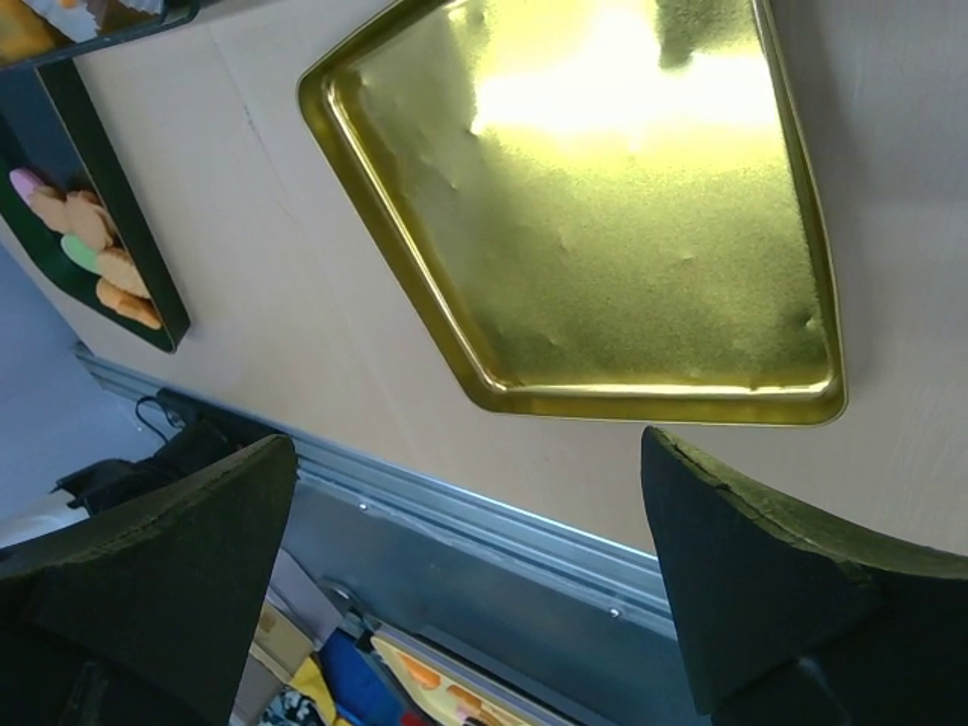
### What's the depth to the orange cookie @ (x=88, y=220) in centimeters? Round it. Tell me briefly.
Maybe 41 cm.

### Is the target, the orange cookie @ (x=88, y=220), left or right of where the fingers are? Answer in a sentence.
For the orange cookie @ (x=88, y=220), it's left.

